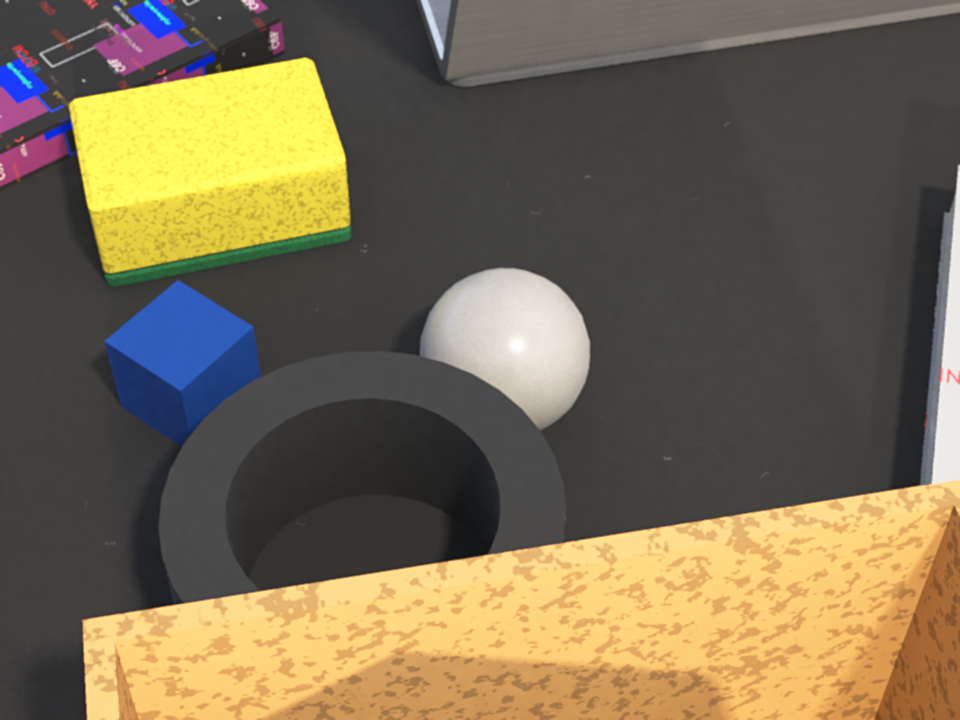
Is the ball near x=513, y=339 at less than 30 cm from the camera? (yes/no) No
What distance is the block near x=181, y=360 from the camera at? 52.3 cm
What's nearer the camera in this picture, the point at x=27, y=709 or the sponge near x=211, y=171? The point at x=27, y=709
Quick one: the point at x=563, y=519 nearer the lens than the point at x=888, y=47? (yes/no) Yes
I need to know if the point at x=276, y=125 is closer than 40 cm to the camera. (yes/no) No
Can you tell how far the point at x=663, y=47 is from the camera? 65.9 cm
